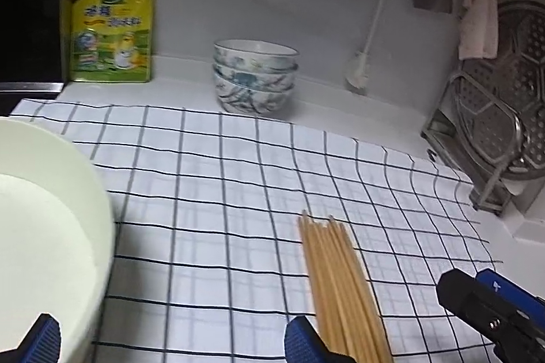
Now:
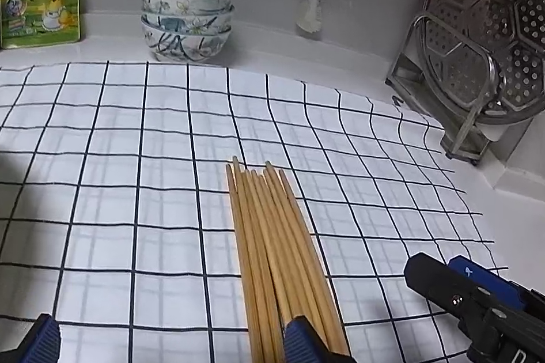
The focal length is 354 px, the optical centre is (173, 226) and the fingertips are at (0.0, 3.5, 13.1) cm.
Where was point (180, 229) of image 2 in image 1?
[265, 273]
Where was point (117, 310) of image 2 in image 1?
[218, 341]
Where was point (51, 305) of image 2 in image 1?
[162, 335]
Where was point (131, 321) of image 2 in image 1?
[231, 350]
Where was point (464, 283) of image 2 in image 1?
[496, 303]
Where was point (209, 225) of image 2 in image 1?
[288, 270]
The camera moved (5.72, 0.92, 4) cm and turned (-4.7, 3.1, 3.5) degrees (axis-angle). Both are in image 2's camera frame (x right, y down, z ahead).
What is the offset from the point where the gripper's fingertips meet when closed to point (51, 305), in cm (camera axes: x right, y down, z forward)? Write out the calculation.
In image 1: (162, 335)
Lens distortion: too large to triangulate
Depth by eye: about 20.2 cm
Right of the camera: about -7.4 cm
Down from the camera: about 4.8 cm
Offset = (right, down, depth) - fingertips = (-7.4, 4.8, 20.2) - (0.0, 3.5, 13.1) = (-7.4, 1.3, 7.1) cm
Between the fingers? no
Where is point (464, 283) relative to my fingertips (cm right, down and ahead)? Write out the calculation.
In image 1: (496, 303)
Lens distortion: too large to triangulate
Depth by eye: about 11.5 cm
Right of the camera: about 12.8 cm
Down from the camera: about 2.5 cm
Offset = (right, down, depth) - fingertips = (12.8, 2.5, 11.5) - (0.0, 3.5, 13.1) = (12.8, -1.0, -1.6) cm
Between the fingers? no
